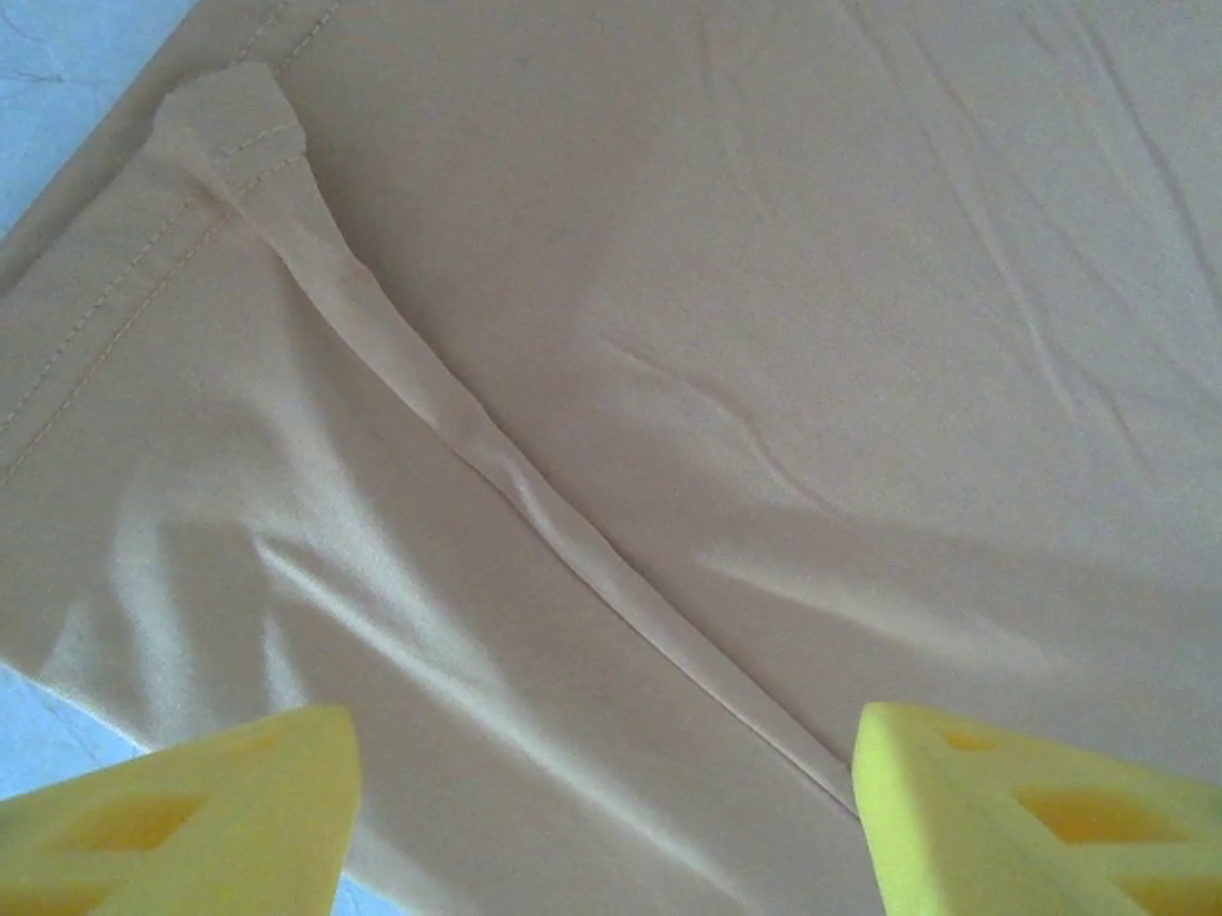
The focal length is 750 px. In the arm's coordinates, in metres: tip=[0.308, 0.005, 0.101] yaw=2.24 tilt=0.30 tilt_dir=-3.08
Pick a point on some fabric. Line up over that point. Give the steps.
Fabric: at (764, 344)
Going straight down, the gripper lands at: (540, 541)
Offset right in the picture ≈ 0.052 m
Offset up in the picture ≈ 0.044 m
Picture right, in the arm's axes = (cos(yaw), sin(yaw)) = (cos(2.24), sin(2.24)) = (-0.620, 0.784)
Picture up, in the arm's axes = (-sin(yaw), cos(yaw)) = (-0.784, -0.620)
Move = offset right * picture right + offset up * picture up = 0.052 * (-0.620, 0.784) + 0.044 * (-0.784, -0.620) = (-0.067, 0.013) m
Goal = tip + move = (0.308, 0.005) + (-0.067, 0.013) = (0.241, 0.018) m
Distance to move = sqrt((-0.067)^2 + 0.013^2) = 0.068 m
Already lined up (within 0.02 m)? 0.068 >= 0.02, so no
